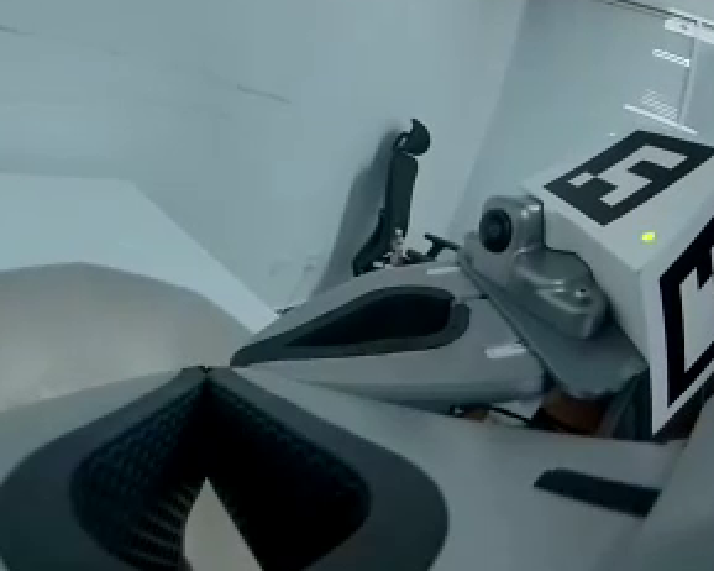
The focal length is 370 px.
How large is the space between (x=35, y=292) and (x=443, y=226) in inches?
126.99

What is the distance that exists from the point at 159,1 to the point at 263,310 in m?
0.852

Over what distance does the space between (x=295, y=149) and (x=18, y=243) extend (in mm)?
1240

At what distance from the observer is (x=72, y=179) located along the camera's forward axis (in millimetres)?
671

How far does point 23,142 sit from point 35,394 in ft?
2.398

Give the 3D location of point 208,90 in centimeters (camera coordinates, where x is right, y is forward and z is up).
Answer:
(-42.6, 98.0, 60.1)

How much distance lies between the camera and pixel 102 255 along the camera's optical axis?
483 millimetres

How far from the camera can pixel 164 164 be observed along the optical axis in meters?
0.977

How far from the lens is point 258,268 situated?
1681 millimetres

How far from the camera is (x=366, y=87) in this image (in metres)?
1.703

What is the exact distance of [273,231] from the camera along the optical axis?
1.639 meters

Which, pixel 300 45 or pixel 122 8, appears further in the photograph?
pixel 300 45

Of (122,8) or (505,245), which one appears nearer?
(505,245)

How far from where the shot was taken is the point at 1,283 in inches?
9.02

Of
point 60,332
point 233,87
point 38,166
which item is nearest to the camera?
point 60,332

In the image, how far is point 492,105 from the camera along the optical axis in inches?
113.07

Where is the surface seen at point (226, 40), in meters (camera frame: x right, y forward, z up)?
(-0.355, 0.936, 0.749)

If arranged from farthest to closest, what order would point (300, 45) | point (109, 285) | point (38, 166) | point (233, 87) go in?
point (300, 45), point (233, 87), point (38, 166), point (109, 285)

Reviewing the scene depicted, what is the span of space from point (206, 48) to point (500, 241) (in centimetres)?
110.1

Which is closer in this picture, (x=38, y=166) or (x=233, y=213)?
(x=38, y=166)

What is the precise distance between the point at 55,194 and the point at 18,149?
21.7cm

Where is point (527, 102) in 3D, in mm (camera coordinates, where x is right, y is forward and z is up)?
(1406, 2795, 1310)

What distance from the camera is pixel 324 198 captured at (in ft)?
6.176
